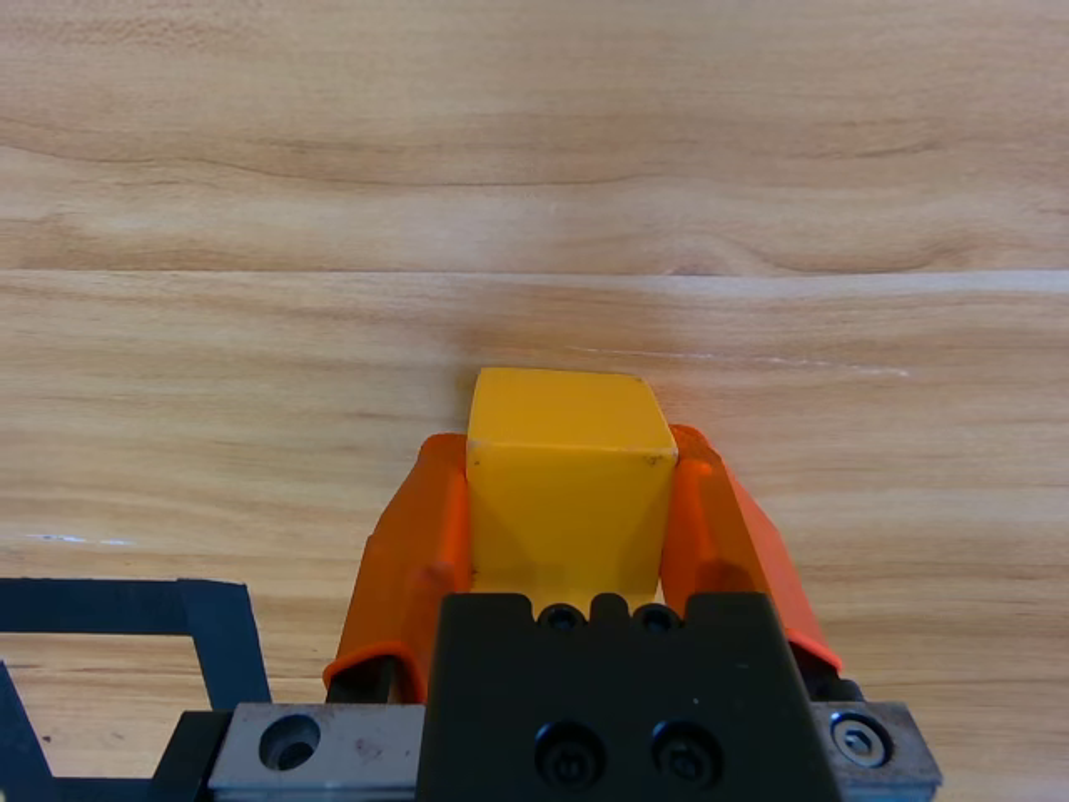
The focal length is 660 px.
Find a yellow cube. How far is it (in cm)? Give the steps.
Pixel: (573, 455)
Endpoints: (470, 487), (668, 499)
Apparent size = √((668 − 470)² + (499 − 487)²) = 198 px
True size ≈ 3.8 cm
Depth = focal length × true size ÷ apparent size = 660 × 3.8 ÷ 198 = 12.7 cm
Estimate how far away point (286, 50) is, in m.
0.128
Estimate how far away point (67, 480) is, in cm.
17.1
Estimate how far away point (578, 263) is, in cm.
14.3
